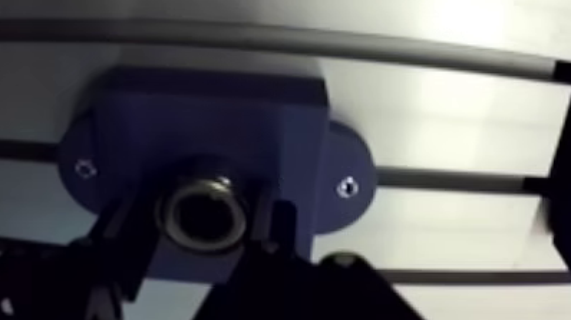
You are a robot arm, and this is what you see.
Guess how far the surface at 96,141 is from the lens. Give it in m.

about 0.182 m

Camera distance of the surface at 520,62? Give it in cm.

about 19.2 cm

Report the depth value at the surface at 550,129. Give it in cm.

about 19.7 cm

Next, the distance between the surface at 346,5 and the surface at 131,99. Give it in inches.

about 3.0 in

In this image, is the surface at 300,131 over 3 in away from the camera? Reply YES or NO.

YES

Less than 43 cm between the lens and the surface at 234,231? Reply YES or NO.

YES

